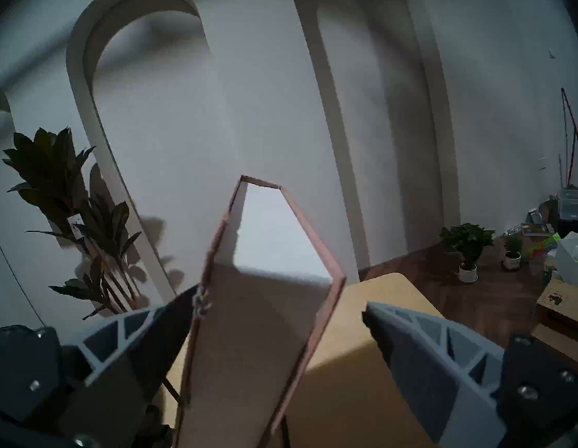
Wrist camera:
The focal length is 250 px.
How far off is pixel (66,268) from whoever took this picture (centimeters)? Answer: Maybe 157.8 cm.
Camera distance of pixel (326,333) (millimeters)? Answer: Approximately 399 mm.
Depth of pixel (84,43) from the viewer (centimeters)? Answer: 119.4 cm.
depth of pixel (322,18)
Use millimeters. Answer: 1389 mm, roughly.
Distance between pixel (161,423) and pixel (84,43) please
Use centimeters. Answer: Just about 195.4 cm.
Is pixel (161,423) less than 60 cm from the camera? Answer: Yes.
